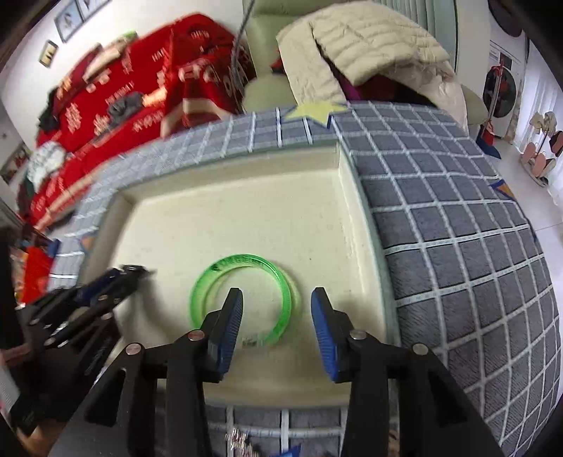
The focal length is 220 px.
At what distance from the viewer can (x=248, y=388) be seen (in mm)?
122

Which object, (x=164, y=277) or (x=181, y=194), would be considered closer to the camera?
(x=164, y=277)

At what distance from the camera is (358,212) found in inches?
6.14

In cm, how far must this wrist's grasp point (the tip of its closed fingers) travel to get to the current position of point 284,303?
1.4

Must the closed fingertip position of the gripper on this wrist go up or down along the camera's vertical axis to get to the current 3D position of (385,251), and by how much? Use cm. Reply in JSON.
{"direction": "up", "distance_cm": 2.8}

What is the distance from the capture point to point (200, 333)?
8.0 cm

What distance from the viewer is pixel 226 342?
8.0 centimetres

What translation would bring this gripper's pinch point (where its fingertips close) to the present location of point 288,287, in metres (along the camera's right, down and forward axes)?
(0.008, -0.003, 0.022)

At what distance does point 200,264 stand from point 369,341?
0.498 ft

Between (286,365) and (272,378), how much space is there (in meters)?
0.013

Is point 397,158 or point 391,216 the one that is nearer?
point 391,216

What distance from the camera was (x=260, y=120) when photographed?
1.002 feet

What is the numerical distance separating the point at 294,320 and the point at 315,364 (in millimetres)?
35

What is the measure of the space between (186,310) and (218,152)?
0.706 ft

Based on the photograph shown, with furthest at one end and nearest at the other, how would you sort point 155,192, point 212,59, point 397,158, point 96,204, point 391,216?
point 212,59 → point 96,204 → point 155,192 → point 397,158 → point 391,216

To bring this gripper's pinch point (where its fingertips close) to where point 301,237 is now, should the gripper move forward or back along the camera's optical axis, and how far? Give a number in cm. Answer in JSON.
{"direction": "forward", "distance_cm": 5.0}

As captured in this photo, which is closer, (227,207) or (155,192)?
(227,207)

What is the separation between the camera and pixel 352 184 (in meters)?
0.166

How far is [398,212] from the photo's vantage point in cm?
17.3

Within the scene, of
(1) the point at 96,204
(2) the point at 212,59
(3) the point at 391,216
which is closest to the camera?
(3) the point at 391,216

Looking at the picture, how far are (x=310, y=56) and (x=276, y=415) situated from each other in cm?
67.6

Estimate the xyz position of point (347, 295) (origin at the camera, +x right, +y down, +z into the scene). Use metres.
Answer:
(0.052, 0.040, 0.147)

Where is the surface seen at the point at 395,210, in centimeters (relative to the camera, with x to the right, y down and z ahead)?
(11.0, -2.7, 17.5)

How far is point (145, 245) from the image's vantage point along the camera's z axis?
209 mm

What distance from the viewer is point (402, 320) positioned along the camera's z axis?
0.128 meters

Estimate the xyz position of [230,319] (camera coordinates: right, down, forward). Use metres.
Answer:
(-0.020, 0.036, 0.093)

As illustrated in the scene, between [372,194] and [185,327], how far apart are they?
203 millimetres
